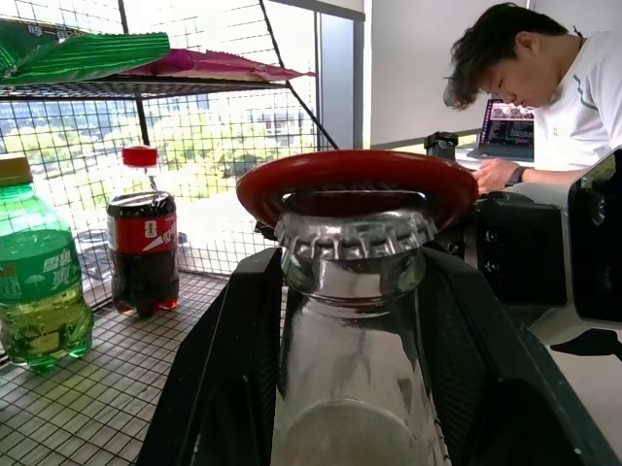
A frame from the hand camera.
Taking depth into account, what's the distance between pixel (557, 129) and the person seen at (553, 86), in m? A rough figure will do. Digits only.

0.10

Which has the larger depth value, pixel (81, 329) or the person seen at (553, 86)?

person seen at (553, 86)

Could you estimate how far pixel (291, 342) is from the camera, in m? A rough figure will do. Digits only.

0.09

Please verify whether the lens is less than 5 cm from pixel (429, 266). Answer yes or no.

No.

